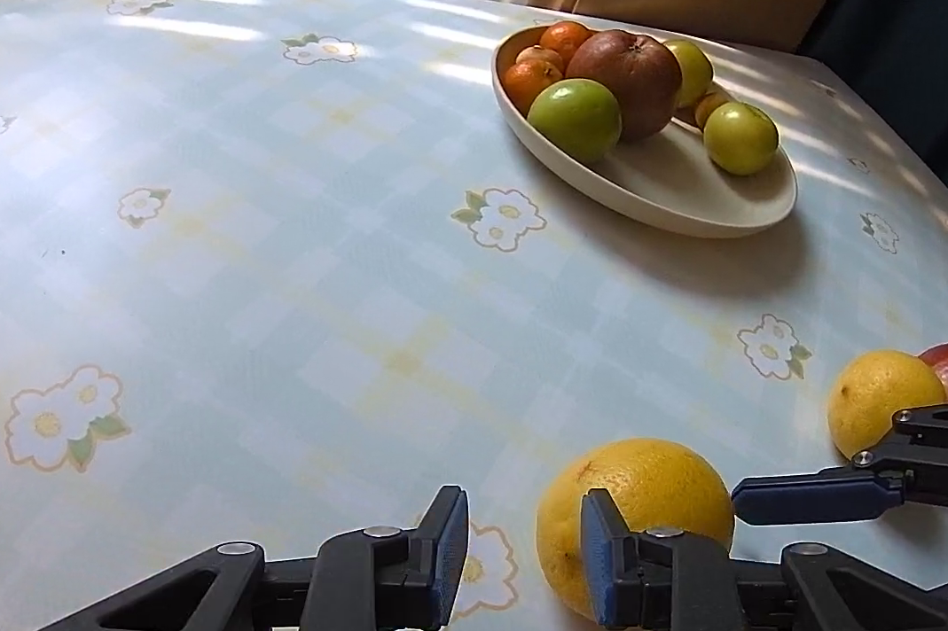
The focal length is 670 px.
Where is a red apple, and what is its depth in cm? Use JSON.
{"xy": [635, 68], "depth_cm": 33.6}
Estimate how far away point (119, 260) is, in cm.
22.3
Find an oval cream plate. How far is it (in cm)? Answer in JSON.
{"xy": [660, 180], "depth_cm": 36.4}
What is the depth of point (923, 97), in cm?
63.2
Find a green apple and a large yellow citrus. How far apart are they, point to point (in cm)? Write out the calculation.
Green apple: pixel (576, 112), depth ≈ 31.3 cm
Large yellow citrus: pixel (660, 484), depth ≈ 17.9 cm
Gap in the image plane ≈ 15.4 cm
Depth gap = 31.3 − 17.9 = 13.4 cm
Distance = √(gap in the image plane² + depth gap²) = √(15.4² + 13.4²) = 20.4 cm
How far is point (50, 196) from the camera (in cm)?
22.8
